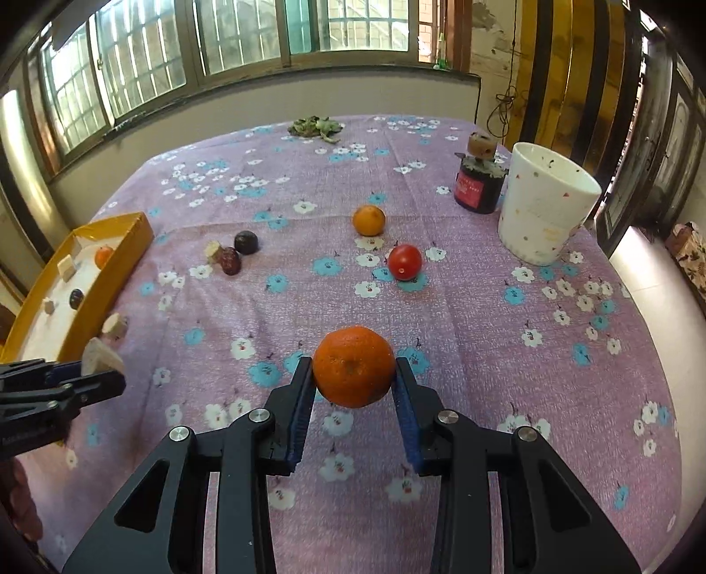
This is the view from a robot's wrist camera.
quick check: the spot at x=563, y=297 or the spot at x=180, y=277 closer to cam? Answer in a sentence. The spot at x=563, y=297 is nearer.
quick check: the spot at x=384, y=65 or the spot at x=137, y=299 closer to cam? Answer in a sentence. The spot at x=137, y=299 is nearer.
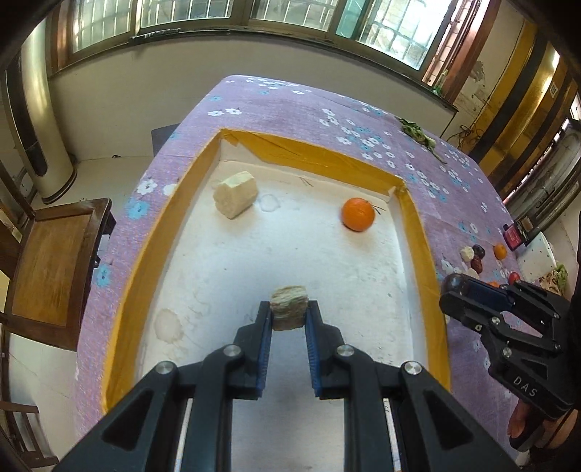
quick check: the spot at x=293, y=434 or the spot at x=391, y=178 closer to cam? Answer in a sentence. The spot at x=293, y=434 is nearer.
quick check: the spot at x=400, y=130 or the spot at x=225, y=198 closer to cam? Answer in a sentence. The spot at x=225, y=198 is nearer.
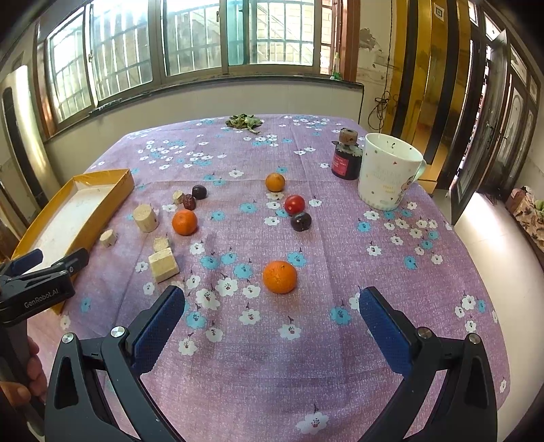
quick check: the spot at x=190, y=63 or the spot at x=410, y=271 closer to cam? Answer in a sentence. The spot at x=410, y=271 is nearer.
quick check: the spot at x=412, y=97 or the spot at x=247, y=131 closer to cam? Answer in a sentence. The spot at x=247, y=131 is nearer.
